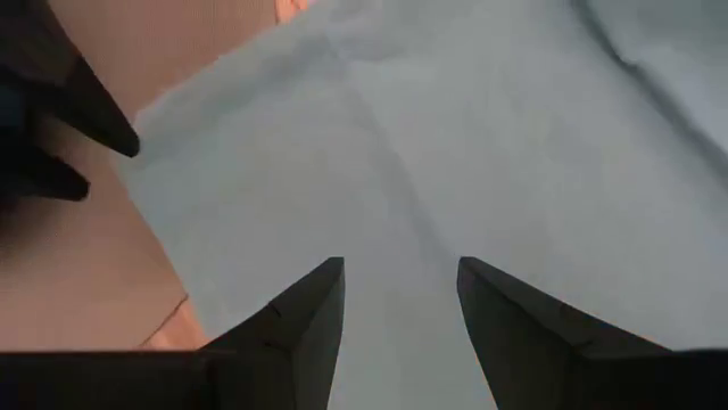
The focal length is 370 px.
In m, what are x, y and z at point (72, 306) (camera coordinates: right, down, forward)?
(-0.155, 0.053, 0.194)

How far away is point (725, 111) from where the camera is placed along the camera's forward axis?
0.148 m

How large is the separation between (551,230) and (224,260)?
150 mm

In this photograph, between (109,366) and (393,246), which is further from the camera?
(393,246)

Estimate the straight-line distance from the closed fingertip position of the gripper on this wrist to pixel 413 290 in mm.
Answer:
56

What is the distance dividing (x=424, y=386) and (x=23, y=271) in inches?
8.86

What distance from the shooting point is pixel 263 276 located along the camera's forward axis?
0.175 meters

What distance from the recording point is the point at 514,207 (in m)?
0.158

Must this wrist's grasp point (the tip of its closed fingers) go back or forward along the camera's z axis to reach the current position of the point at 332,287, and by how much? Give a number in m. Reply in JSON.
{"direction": "back", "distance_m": 0.026}

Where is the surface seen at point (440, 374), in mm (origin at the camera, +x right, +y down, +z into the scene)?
(32, 70, 154)

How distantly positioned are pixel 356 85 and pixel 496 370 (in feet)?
0.465

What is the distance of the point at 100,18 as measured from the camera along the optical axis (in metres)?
0.220

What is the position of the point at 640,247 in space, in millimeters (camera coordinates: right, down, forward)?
(111, 16, 146)

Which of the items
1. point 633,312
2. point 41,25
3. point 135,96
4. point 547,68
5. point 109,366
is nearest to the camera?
point 109,366

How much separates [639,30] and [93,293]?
292 millimetres

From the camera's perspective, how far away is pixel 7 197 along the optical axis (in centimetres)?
21.3

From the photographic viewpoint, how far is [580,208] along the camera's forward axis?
0.501ft

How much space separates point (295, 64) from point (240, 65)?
0.031m

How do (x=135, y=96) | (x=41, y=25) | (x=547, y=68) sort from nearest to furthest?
(x=41, y=25), (x=547, y=68), (x=135, y=96)

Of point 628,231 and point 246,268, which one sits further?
point 246,268

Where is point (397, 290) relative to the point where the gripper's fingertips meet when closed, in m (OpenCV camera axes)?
(0.004, 0.018, 0.053)

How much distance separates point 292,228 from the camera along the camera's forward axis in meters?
0.176

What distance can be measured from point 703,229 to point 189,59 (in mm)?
254

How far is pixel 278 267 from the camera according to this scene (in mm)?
174

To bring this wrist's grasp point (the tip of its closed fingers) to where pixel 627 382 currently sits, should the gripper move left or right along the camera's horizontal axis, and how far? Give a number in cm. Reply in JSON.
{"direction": "right", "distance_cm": 2.3}

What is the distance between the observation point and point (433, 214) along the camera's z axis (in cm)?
16.4

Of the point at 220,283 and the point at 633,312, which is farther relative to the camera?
the point at 220,283
